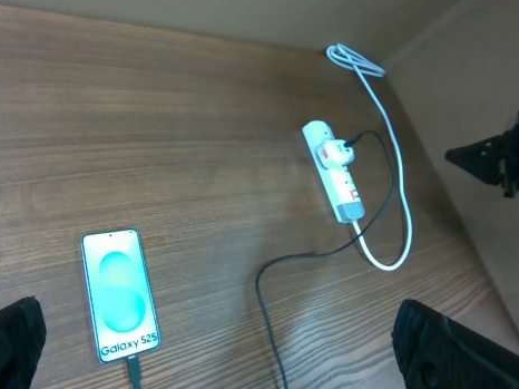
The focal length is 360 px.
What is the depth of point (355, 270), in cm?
63.3
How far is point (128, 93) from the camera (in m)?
0.551
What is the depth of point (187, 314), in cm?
45.7
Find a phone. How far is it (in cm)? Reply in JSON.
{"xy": [126, 329], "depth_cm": 41.0}
